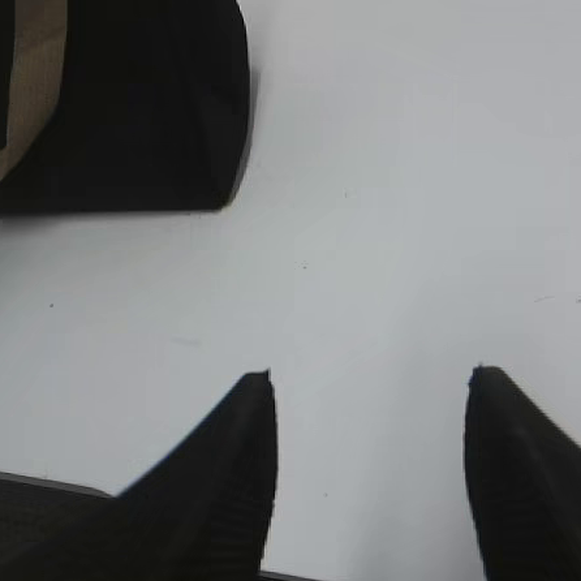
Prompt: Would lining up on the bag at pixel (130, 106) mean heading right?
Response: no

Prompt: How much further along its pointing direction must the tool tip go to reach the level of the bag at pixel (130, 106)? No need to be exact.
Response: approx. 27 cm

Prompt: Where does the bag at pixel (130, 106) lie vertically with respect to the gripper's line of approach, according to the wrist camera? No need to be exact.
Response: up: 2 cm

